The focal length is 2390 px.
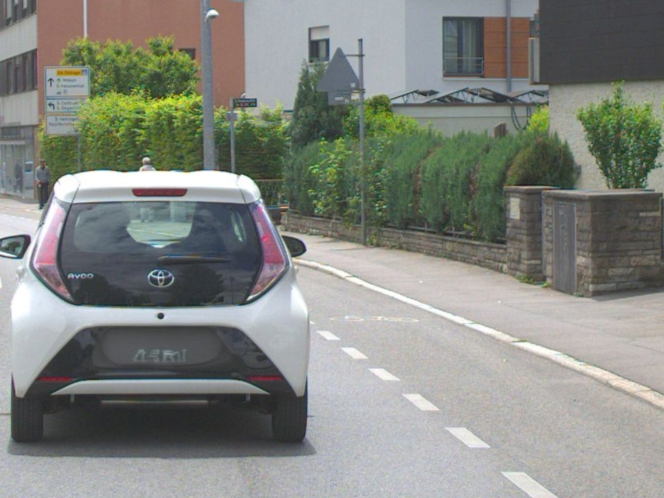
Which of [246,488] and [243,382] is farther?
[243,382]

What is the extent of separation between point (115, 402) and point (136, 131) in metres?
59.8

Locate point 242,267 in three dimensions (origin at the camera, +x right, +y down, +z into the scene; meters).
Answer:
(-0.46, 0.09, 12.15)

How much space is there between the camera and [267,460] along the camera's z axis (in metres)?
12.2

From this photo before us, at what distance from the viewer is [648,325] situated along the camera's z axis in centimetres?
2167

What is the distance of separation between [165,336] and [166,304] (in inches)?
7.0

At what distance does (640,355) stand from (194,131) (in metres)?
45.7

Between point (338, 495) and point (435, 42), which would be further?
point (435, 42)

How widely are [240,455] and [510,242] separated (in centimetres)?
2053

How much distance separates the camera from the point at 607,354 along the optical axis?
1874cm

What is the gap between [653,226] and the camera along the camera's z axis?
2653 cm

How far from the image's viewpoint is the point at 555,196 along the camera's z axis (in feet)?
97.4

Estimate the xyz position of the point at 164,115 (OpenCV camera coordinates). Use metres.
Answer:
(-4.82, -3.79, 68.31)

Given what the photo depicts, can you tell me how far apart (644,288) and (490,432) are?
12.9m

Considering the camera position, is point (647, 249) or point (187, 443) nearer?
point (187, 443)

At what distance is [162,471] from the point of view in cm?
1166

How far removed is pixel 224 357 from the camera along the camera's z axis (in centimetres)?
1214

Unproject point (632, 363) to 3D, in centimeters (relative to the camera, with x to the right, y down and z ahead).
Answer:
(225, 86, 1803)

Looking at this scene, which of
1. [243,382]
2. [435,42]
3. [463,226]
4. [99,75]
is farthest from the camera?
[99,75]

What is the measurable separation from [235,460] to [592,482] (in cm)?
185

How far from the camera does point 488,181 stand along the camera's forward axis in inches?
1327

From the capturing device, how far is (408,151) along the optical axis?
40.6 metres

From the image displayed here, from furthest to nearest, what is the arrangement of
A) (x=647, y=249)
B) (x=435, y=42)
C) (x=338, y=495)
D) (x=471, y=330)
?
(x=435, y=42) → (x=647, y=249) → (x=471, y=330) → (x=338, y=495)
